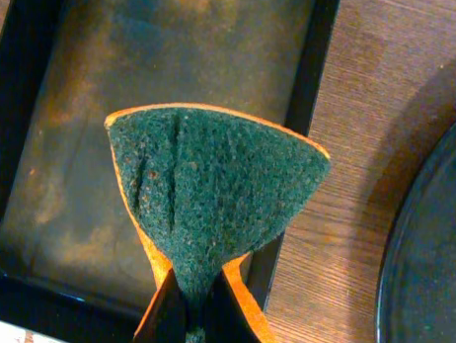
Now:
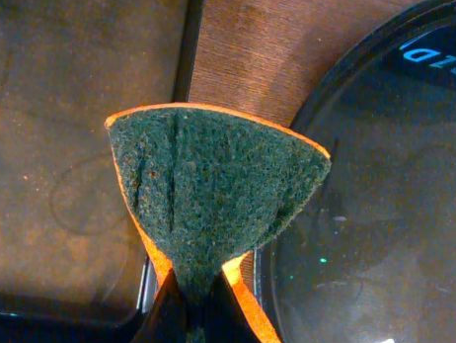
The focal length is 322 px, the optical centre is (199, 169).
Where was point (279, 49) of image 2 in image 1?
[397, 75]
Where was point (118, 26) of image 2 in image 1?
[240, 49]
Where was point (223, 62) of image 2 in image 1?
[338, 85]
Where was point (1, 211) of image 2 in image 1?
[116, 208]
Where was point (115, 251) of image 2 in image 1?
hidden
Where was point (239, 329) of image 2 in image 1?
on the gripper
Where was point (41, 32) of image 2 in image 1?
[172, 52]
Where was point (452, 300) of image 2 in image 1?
out of view
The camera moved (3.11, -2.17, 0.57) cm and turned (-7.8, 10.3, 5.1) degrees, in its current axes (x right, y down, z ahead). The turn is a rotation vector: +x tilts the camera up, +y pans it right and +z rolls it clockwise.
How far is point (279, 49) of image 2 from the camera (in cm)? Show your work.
In image 1: (397, 75)
Lens distortion: small
Corrected for the turn = (397, 75) rotated by (7.8, -10.3, -5.1) degrees = (322, 21)
Disparity in x = 322 − 279 = 43 px
Pixels from centre = 322 − 199 = 123 px
Depth = (focal length × move right − pixels from centre × move ahead) / disparity = (322 × 3.11 − 123 × 0.57) / 43 = (1001.42 − 70.11) / 43 = 931.31 / 43 = 21.7 cm
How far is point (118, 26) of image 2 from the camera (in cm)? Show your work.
In image 1: (240, 49)
Lens distortion: small
Corrected for the turn = (240, 49) rotated by (7.8, -10.3, -5.1) degrees = (169, -4)
Disparity in x = 169 − 118 = 51 px
Pixels from centre = 169 − 199 = -30 px
Depth = (focal length × move right − pixels from centre × move ahead) / disparity = (322 × 3.11 − (-30) × 0.57) / 51 = (1001.42 − (-17.1)) / 51 = 1018.52 / 51 = 20.0 cm
